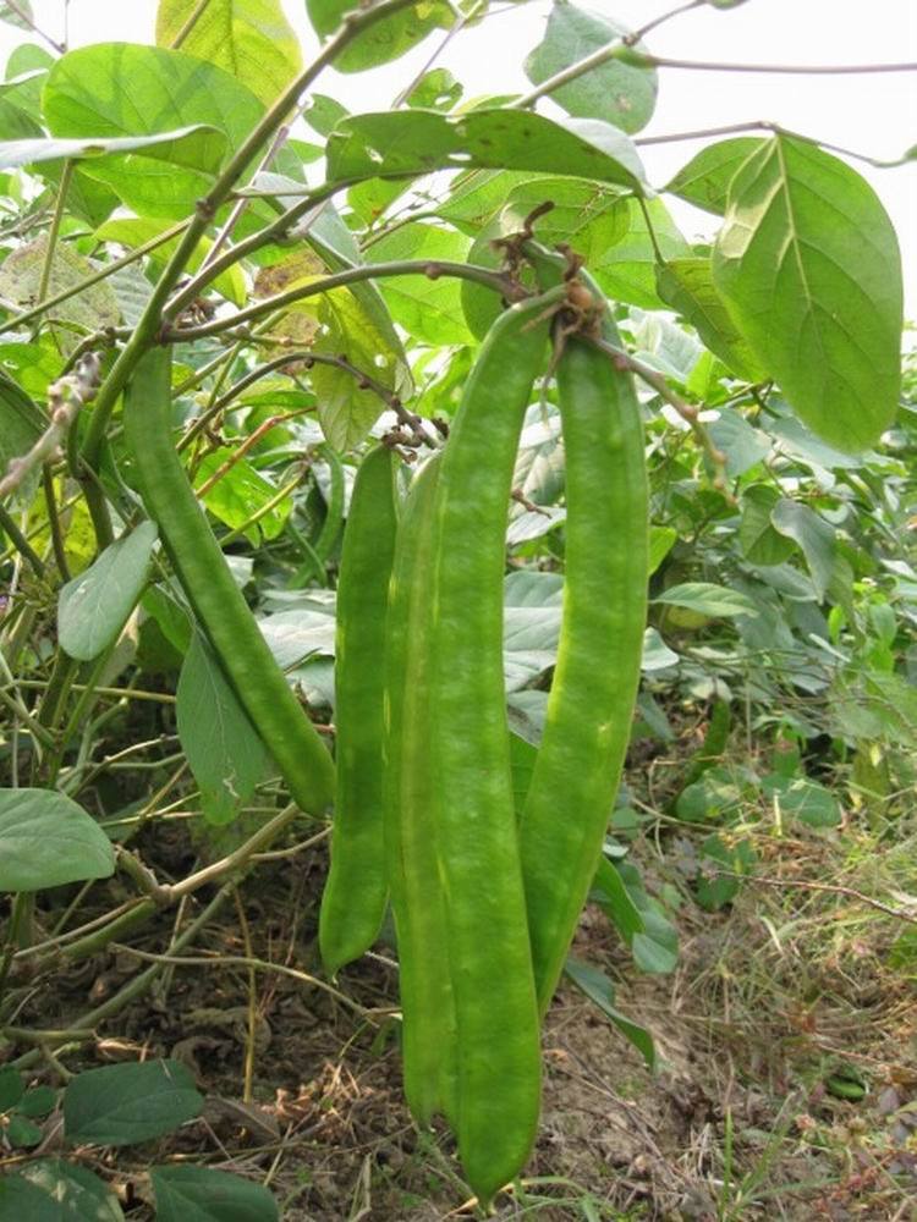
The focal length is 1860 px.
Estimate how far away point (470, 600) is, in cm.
59.7
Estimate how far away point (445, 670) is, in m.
0.60
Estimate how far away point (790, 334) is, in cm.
66.3
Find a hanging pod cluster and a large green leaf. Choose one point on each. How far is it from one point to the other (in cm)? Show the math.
Hanging pod cluster: at (448, 715), depth: about 59.9 cm
Large green leaf: at (816, 287), depth: about 65.1 cm
Difference across the image: about 19.5 cm
Depth difference = 65.1 - 59.9 = 5.2 cm
Total distance = sqrt(difference across the image^2 + depth difference^2) = sqrt(19.5^2 + 5.2^2) = 20.2 cm
